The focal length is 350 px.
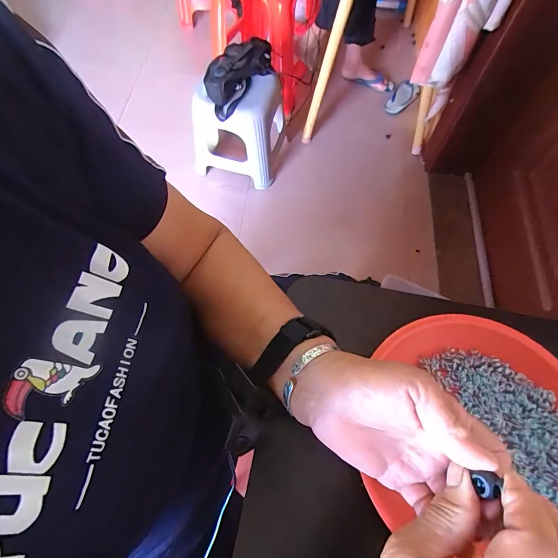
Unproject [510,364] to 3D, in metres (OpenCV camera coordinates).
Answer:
(0.206, 0.076, 0.309)

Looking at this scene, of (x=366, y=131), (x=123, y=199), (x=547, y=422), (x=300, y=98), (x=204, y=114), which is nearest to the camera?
(x=123, y=199)

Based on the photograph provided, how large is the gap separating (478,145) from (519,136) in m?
0.145

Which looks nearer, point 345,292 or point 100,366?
point 100,366

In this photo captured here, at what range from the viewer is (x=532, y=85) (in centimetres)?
106.5

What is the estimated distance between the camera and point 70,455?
20.0 centimetres

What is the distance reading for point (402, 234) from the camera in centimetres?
153.8

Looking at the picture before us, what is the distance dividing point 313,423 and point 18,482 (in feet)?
0.555

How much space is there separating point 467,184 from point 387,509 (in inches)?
55.12

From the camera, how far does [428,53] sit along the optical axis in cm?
110.0

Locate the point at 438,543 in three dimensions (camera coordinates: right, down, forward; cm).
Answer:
(8.1, 13.4, 17.5)

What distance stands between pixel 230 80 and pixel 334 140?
0.567 meters

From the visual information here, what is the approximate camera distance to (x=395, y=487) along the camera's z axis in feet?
0.781

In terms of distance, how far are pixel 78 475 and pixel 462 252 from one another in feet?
4.661

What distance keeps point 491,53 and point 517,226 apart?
568 millimetres

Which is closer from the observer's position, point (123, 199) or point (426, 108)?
point (123, 199)

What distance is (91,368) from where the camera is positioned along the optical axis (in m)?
0.218

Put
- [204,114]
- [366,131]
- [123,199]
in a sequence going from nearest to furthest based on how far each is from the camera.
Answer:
[123,199]
[204,114]
[366,131]

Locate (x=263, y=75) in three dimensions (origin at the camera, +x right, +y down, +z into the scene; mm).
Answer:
(-52, -681, 1157)

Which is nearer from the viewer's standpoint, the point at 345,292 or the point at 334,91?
the point at 345,292

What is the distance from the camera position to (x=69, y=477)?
0.197m

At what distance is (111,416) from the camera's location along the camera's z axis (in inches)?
8.56

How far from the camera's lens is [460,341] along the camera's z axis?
315 mm
